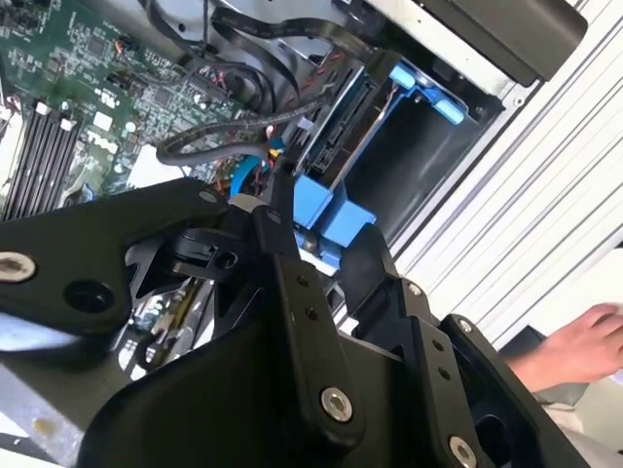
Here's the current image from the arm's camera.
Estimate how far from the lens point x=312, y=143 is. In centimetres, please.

21.6 cm.

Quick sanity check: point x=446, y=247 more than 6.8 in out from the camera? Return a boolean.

True

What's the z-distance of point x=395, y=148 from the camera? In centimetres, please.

29.4 cm.

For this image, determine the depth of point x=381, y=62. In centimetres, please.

15.1 cm.

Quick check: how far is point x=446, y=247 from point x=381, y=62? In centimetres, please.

29.1 cm.

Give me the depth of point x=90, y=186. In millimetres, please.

356 mm.

